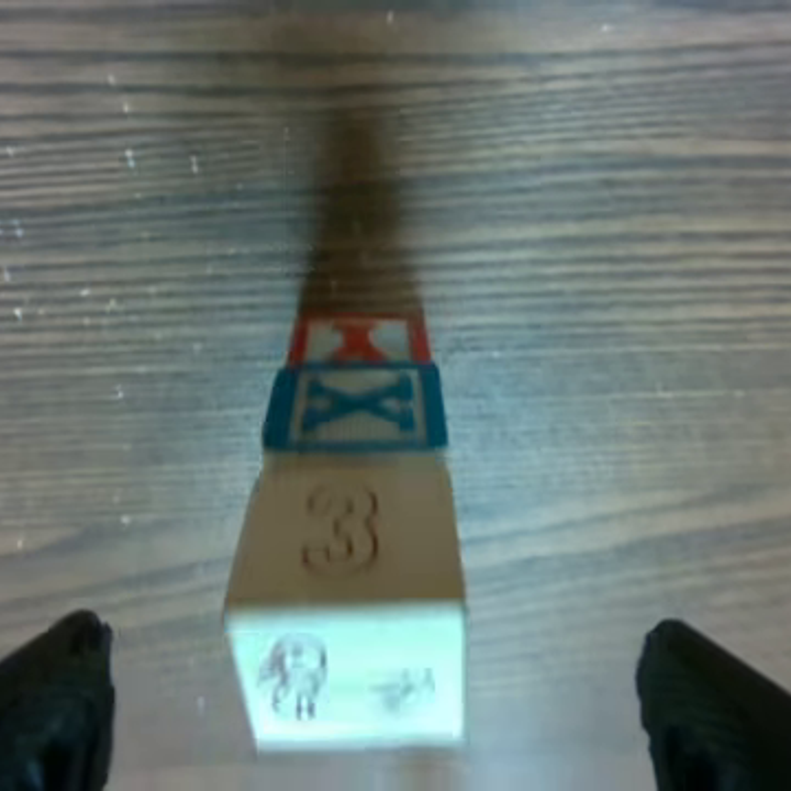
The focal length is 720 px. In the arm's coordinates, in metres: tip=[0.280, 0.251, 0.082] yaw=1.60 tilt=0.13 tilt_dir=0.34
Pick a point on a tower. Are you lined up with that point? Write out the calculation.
Tower: at (352, 548)
Going straight down, the gripper lands at: (392, 654)
Error right in the picture ≈ -0.006 m
Error up in the picture ≈ 0.009 m
Picture right, in the arm's axes = (cos(yaw), sin(yaw)) = (cos(1.60), sin(1.60)) = (-0.029, 1.000)
Picture up, in the arm's axes = (-sin(yaw), cos(yaw)) = (-1.000, -0.029)
Move = error right × picture right + error up × picture up = -0.006 × (-0.029, 1.000) + 0.009 × (-1.000, -0.029) = (-0.009, -0.006) m
New position = tip + move = (0.280, 0.251) + (-0.009, -0.006) = (0.271, 0.245) m
Distance to move = √((-0.009)² + (-0.006)²) = 0.011 m
Lined up (within 0.02 m)? 0.011 < 0.02, so yes
